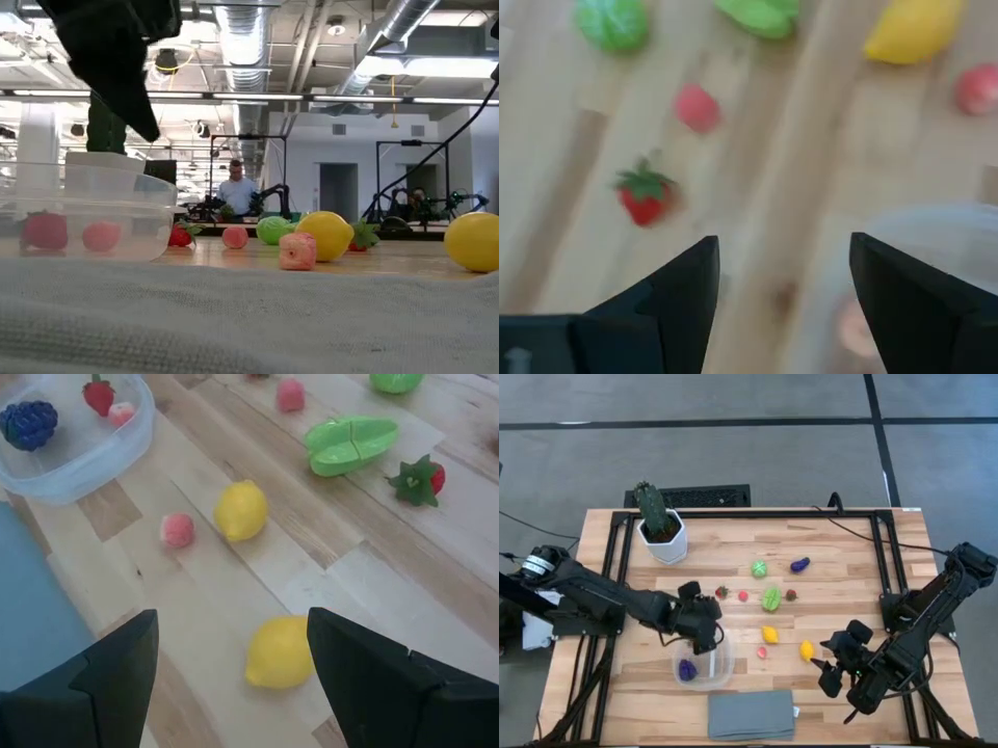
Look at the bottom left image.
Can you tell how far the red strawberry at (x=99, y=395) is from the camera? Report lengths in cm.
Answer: About 36.7cm.
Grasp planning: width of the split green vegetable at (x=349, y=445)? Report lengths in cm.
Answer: About 4.4cm.
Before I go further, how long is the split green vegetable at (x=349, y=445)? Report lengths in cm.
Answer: About 7.5cm.
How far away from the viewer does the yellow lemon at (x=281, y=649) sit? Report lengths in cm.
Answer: About 21.2cm.
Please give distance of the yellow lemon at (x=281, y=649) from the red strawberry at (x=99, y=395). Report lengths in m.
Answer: About 0.326m.
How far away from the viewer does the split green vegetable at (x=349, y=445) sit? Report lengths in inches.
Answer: About 10.9in.
